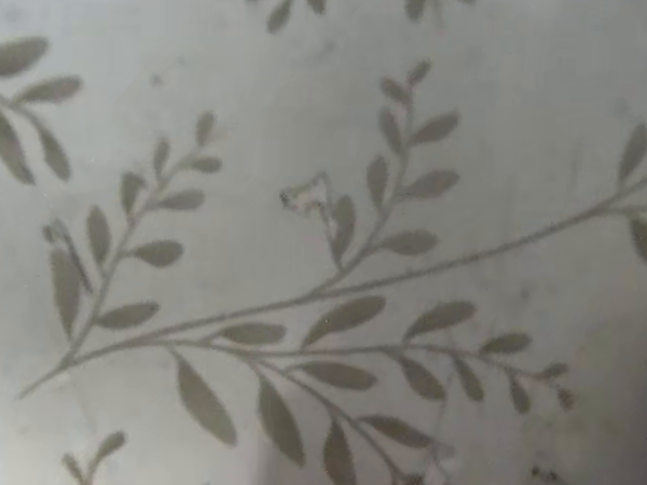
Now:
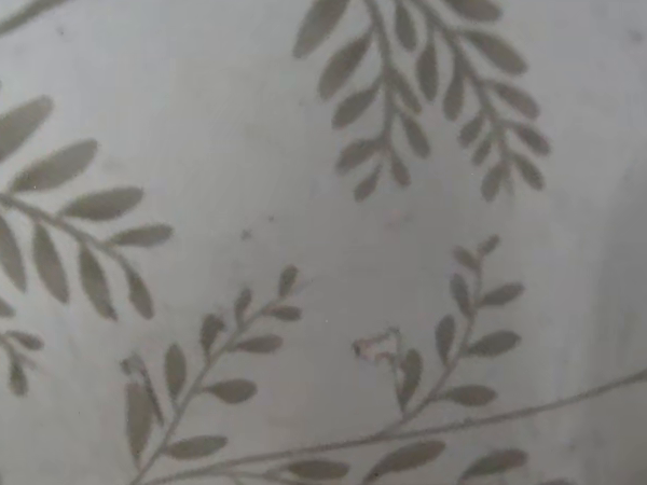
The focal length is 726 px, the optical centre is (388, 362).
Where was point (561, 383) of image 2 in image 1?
[508, 224]
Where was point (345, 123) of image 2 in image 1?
out of view
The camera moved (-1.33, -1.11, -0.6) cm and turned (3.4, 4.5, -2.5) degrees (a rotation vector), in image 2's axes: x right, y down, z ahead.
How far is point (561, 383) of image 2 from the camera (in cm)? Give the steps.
In image 1: (508, 224)
Lens distortion: small, but non-square pixels can throw off triangulation
Depth by eye ≈ 8.7 cm
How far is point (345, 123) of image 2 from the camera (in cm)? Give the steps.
In image 1: out of view, so can't triangulate
Depth by eye ≈ 8.1 cm
